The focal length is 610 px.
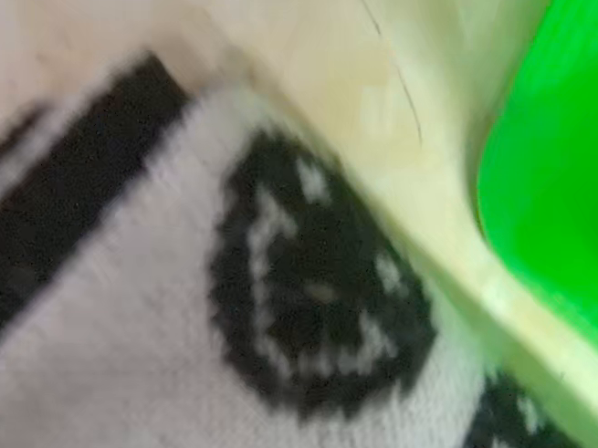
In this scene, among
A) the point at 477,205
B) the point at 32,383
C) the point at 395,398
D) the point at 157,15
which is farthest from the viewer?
the point at 477,205

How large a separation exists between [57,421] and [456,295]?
0.445ft

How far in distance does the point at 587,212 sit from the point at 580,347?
0.294ft

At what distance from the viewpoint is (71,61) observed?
0.514 feet

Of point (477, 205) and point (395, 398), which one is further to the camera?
point (477, 205)

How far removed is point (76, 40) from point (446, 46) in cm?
11.8

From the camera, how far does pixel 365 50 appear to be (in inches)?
7.75

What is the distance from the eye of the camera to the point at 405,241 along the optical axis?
19.8 centimetres

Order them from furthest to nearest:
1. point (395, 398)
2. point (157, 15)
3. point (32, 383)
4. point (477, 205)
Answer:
point (477, 205) → point (157, 15) → point (395, 398) → point (32, 383)

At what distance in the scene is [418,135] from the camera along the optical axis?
0.204 metres

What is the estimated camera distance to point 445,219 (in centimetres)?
20.6

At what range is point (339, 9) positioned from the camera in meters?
0.194

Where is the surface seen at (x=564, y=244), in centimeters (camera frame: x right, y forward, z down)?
(7.5, 17.3, 0.6)

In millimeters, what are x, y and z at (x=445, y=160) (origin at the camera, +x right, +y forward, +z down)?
(49, 208, -19)

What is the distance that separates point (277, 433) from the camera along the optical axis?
124 millimetres

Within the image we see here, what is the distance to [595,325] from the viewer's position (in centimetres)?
19.2

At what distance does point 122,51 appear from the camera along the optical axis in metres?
0.163

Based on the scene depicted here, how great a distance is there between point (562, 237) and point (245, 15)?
0.106m

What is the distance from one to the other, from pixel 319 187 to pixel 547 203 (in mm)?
74

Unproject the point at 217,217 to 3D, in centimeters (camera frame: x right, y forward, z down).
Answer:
(-1.6, 12.6, -0.1)

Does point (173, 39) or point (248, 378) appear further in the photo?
point (173, 39)

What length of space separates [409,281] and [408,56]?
8.7 centimetres

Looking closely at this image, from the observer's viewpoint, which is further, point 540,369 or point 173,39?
point 540,369
